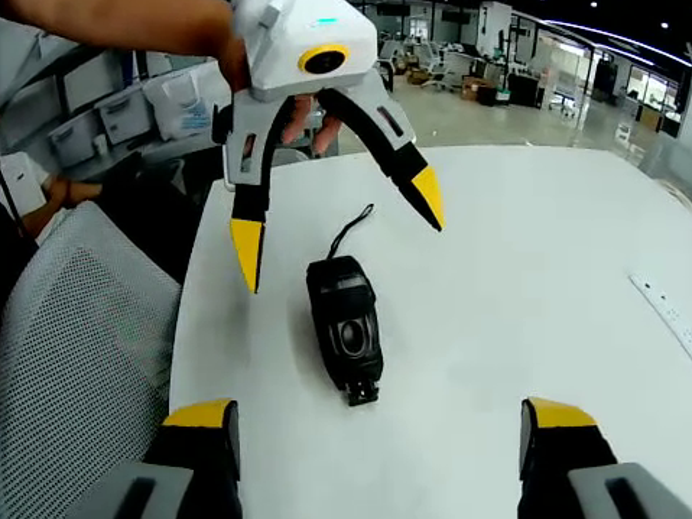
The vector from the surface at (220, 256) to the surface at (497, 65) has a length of five hundred six centimetres.
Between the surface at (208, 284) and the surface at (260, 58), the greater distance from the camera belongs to the surface at (208, 284).
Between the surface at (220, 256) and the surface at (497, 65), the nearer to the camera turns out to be the surface at (220, 256).
